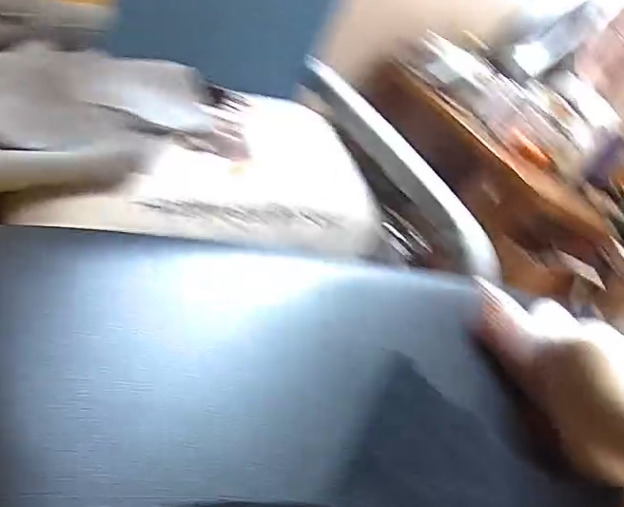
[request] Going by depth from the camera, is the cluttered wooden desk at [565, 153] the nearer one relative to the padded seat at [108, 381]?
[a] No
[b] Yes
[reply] a
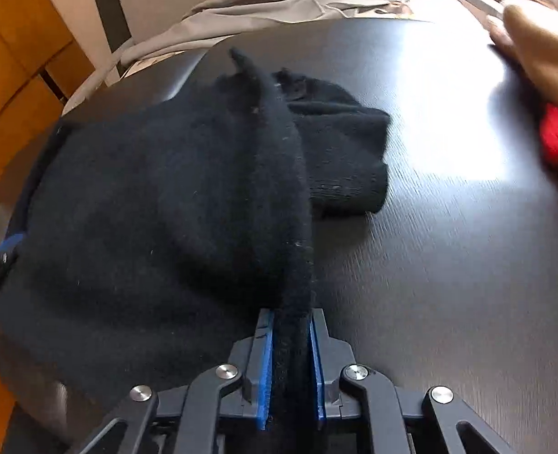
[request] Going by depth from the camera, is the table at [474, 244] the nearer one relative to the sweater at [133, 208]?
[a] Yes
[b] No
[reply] a
